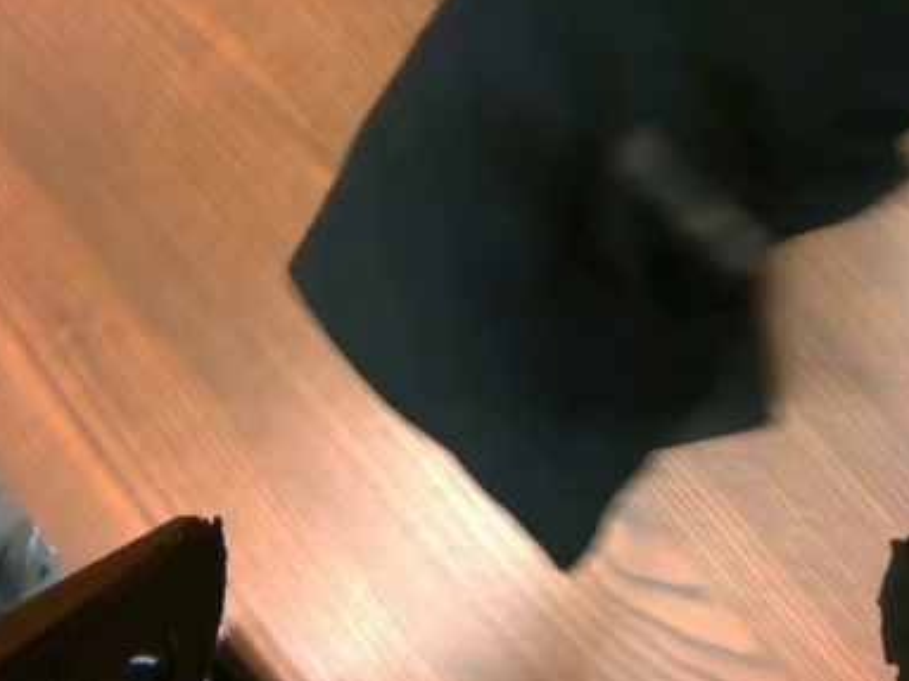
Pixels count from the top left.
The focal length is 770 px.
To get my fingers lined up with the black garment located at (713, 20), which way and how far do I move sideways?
Roughly 1.6 inches to the right for the black garment located at (713, 20).
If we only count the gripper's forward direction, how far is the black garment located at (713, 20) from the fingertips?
5.7 inches from the fingertips.
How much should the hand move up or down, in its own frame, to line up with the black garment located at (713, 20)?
The TCP, moving up or down in the gripper's own frame to center on the black garment located at (713, 20), needs to go 1.9 inches up.
